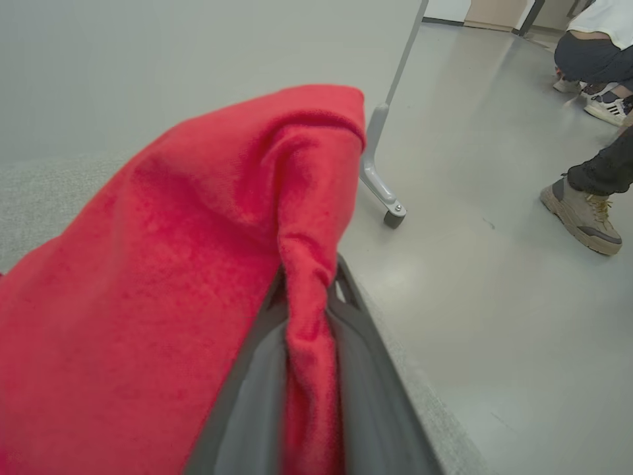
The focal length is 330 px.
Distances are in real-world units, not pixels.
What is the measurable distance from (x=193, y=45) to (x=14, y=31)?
228 mm

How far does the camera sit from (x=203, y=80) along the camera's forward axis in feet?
1.75

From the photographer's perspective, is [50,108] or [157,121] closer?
[50,108]

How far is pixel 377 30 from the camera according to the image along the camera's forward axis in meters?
0.62

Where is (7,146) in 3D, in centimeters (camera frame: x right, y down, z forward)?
(-47.1, -13.9, 45.7)

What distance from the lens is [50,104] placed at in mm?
449

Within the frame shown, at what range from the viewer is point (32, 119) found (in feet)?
1.48

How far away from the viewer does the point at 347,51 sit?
625mm

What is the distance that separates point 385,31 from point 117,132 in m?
0.53

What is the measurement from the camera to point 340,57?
625 millimetres

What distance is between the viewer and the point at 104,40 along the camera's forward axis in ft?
1.41

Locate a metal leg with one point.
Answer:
(382,191)

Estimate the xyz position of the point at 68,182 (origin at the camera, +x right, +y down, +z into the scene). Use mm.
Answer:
(-188, -42, 234)

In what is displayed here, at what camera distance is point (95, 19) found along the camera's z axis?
1.340ft

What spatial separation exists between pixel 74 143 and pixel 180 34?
9.63 inches

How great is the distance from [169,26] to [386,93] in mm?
470
